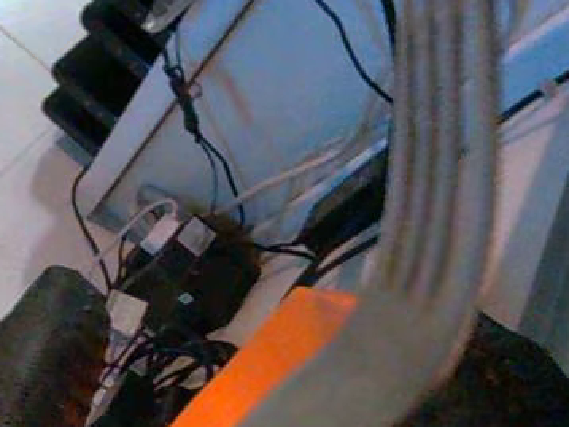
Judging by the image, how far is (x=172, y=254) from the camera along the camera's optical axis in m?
0.692

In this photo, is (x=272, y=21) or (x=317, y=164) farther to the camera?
(x=317, y=164)

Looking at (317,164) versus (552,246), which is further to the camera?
(317,164)

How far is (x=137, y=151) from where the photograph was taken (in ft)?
2.402

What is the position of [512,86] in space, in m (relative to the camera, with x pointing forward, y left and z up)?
(0.474, -0.158, 0.088)

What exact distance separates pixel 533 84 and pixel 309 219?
0.744ft

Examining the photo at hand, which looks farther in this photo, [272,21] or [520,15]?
[272,21]

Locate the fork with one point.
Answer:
(417, 280)

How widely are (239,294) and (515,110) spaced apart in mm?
351

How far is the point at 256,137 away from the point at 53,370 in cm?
57.2

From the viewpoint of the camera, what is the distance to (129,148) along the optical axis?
73.0cm

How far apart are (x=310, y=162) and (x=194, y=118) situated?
0.127 metres

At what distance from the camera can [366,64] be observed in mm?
513

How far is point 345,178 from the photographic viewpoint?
604 millimetres

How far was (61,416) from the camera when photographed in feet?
0.226

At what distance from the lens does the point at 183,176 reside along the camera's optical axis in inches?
29.18

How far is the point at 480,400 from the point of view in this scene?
77 millimetres

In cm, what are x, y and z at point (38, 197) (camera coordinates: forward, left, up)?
(86.6, 34.7, 2.3)
